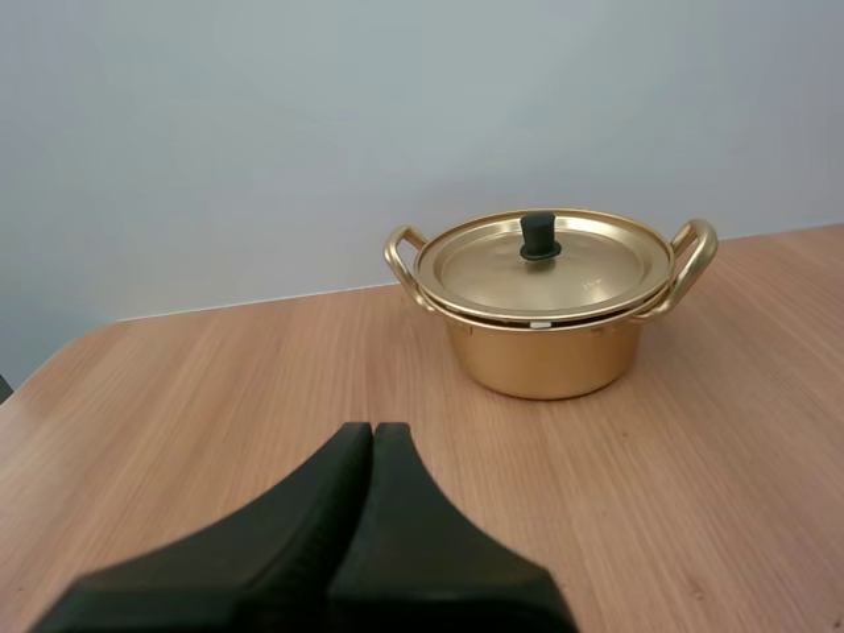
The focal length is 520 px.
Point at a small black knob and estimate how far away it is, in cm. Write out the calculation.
Location: (537, 235)
Edge pixels: (540, 211), (540, 261)
Size in the image = 261 − 211 = 50 px
True size ≈ 3.2 cm
Depth = focal length × true size / size in the image = 520 × 3.2 / 50 = 33.3 cm
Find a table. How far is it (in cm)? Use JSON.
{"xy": [199, 394], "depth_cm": 39.1}
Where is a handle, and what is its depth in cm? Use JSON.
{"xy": [700, 251], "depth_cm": 29.2}
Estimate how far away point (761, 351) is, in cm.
34.1
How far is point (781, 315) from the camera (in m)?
0.37
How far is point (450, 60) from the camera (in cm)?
40.2
